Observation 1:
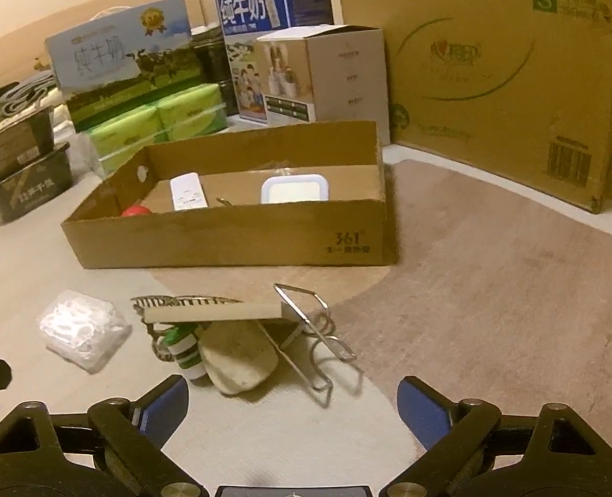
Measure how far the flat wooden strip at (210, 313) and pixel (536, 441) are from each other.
18.4 cm
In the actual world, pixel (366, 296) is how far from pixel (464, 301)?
7.9 cm
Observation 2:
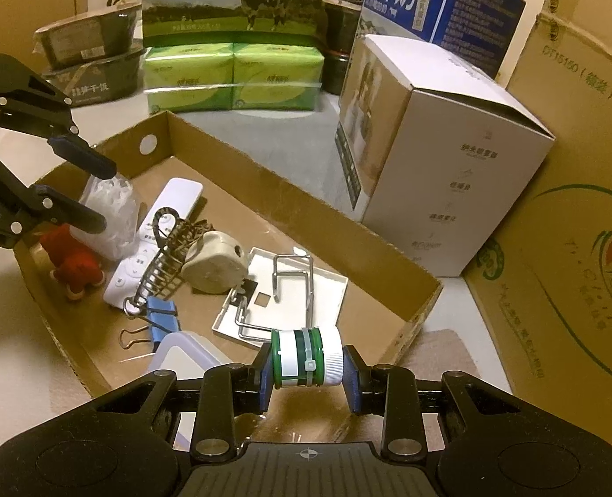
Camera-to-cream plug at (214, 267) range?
23.2 cm
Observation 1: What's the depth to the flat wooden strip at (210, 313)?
21.5 cm
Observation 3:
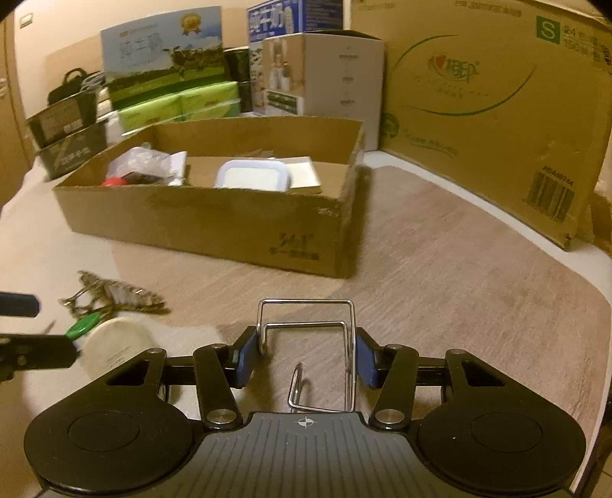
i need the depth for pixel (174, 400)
13.1 cm
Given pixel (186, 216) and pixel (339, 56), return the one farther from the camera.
pixel (339, 56)
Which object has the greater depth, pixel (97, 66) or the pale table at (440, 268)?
pixel (97, 66)
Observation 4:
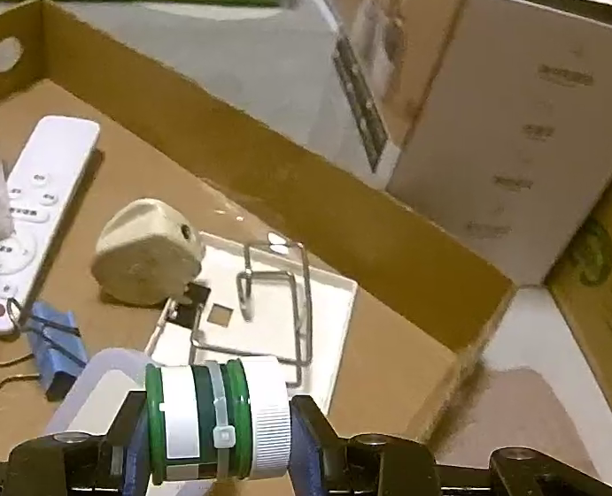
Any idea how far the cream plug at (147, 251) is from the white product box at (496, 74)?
17.2 cm
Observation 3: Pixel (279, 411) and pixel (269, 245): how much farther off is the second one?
6.4 cm
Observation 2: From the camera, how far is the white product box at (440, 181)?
21.5 cm
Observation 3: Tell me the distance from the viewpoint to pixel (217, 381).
7.3 cm
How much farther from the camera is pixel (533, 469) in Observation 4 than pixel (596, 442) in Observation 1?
2.7 cm
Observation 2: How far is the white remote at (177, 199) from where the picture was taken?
29.3 cm
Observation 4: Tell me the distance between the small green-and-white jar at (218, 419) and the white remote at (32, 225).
22.5 cm
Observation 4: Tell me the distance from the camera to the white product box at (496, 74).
27.3 cm
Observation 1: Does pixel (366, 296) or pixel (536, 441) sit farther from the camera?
pixel (366, 296)
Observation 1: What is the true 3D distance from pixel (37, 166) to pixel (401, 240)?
62.3 cm
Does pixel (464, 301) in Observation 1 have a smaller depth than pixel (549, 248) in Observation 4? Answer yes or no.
yes
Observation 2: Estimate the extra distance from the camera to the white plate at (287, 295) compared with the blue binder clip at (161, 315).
3.9 cm
